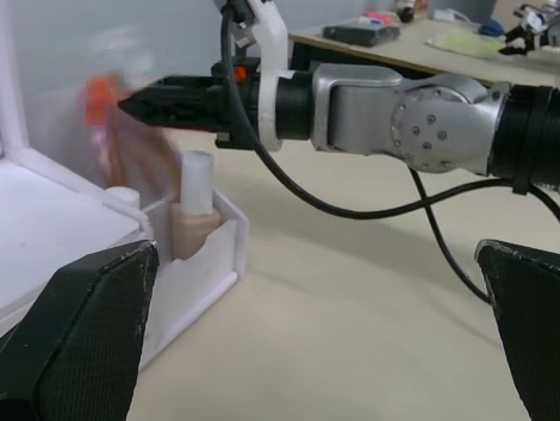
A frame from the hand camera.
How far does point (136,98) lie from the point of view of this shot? Around 35.7 cm.
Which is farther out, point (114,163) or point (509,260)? Point (114,163).
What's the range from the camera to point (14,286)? Around 22.5 cm.
